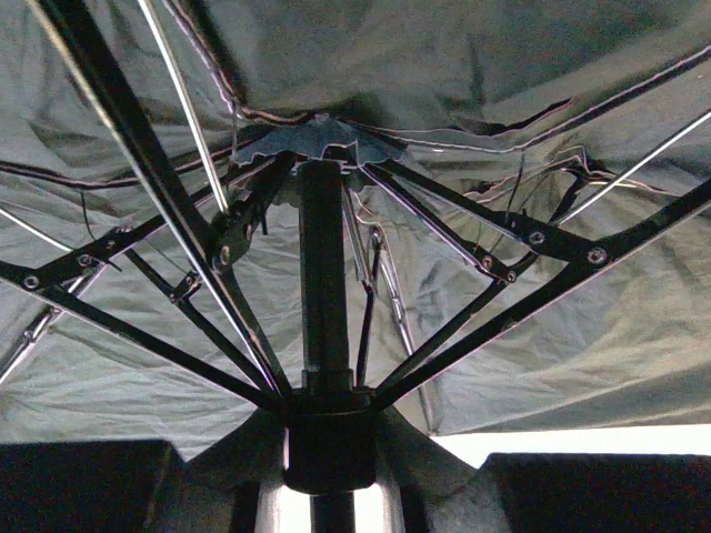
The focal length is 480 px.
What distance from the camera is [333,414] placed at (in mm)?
120

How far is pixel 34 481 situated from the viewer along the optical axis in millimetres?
31

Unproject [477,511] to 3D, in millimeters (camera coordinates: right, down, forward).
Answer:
(8, 16, 31)

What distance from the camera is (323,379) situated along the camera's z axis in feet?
0.411

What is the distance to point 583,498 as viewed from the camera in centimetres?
3.1

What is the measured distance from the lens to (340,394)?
124 mm

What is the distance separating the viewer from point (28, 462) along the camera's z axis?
0.032 metres

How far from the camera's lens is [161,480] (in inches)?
1.24

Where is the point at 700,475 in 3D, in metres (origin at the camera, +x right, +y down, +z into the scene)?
(0.023, 0.014, 0.033)

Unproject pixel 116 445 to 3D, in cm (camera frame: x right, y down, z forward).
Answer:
(-1.7, 1.3, 3.4)

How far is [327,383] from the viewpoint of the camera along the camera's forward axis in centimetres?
12.5

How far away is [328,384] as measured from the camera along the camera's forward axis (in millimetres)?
125
